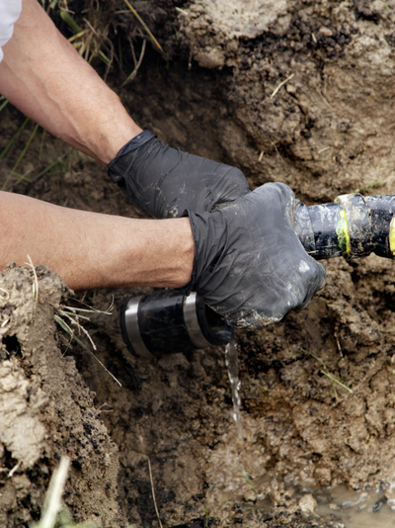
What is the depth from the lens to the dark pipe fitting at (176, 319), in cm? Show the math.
Edges: (123, 338), (225, 320)
Real size parallel to the image plane ≈ 9.6 cm
Size in pixels = √((225 − 123)² + (338 − 320)²) = 104 px
Focal length ≈ 2510 px
Depth = focal length × real size ÷ size in pixels = 2510 × 9.6 ÷ 104 = 231.7 cm
